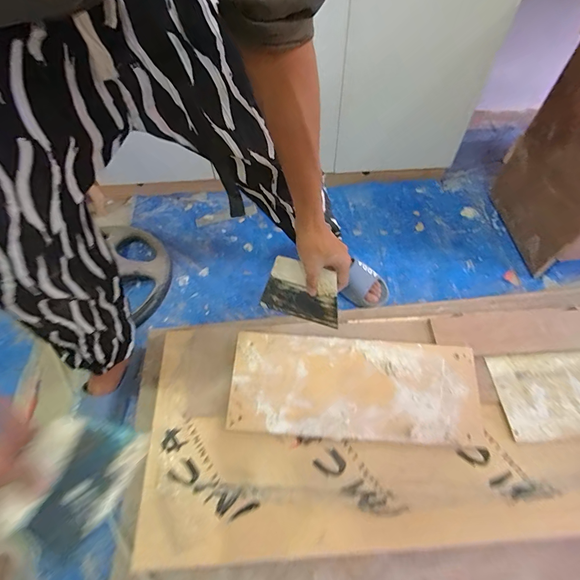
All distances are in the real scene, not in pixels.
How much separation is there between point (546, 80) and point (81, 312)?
5.198 feet

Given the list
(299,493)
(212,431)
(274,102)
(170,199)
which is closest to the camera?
(274,102)

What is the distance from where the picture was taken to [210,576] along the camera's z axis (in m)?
0.655

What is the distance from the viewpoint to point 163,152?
103.6 centimetres

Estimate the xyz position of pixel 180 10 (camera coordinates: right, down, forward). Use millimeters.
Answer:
(-133, -339, 420)

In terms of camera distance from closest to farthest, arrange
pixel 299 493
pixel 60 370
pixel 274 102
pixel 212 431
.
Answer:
1. pixel 274 102
2. pixel 299 493
3. pixel 212 431
4. pixel 60 370

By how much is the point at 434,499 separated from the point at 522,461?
20.5 centimetres

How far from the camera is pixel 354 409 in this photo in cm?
74.2

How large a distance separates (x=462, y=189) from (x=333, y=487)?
1094 mm

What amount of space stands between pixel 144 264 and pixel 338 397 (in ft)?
2.294

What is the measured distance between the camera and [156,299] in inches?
39.93

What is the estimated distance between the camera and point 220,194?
129.5cm

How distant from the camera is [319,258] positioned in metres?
0.514

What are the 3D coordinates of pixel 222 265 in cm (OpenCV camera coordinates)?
(-21.0, -7.7, 108.5)

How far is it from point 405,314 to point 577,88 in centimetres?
71.6

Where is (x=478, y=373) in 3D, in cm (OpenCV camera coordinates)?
(42.9, 19.0, 77.9)

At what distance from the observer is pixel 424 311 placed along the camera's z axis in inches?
36.76

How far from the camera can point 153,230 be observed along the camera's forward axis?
1185mm

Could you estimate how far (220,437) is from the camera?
0.738 m

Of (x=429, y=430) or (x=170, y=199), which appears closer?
(x=429, y=430)

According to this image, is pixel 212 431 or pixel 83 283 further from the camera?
pixel 212 431

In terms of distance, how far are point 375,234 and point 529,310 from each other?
0.498m
